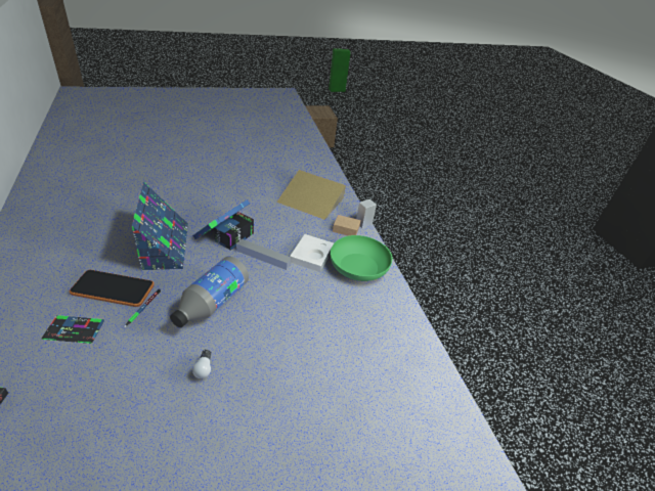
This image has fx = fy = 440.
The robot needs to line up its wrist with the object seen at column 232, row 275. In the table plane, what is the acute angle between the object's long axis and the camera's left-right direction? 60 deg
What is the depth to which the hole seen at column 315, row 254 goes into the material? 1.1 centimetres
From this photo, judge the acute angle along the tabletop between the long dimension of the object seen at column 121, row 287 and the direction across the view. 8 deg
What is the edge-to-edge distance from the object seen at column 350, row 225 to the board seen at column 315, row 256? 6.1 centimetres
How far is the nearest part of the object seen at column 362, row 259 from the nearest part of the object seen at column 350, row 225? 3.5 centimetres
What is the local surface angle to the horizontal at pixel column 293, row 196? 19 deg
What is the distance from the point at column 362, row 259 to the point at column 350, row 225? 10.1 centimetres
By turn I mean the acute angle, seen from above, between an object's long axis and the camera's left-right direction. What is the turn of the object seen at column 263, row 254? 23 deg
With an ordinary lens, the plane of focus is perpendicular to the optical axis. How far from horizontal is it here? 51 deg
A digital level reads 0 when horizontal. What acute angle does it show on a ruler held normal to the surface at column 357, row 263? 90 deg
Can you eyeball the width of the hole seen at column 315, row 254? 3.6 centimetres
